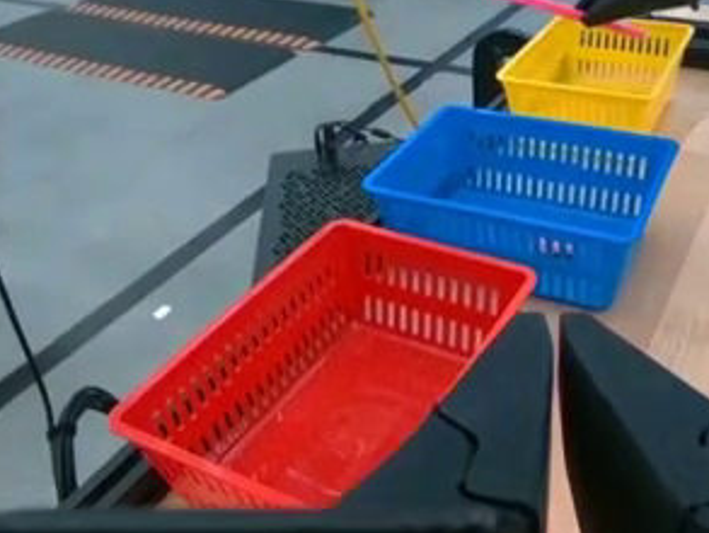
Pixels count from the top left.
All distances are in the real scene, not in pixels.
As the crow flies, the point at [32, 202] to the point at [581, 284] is 223 centimetres.
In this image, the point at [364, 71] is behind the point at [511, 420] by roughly 285 centimetres.
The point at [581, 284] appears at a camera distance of 39 centimetres.
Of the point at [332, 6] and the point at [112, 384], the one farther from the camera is the point at [332, 6].
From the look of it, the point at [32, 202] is 238 centimetres from the camera.
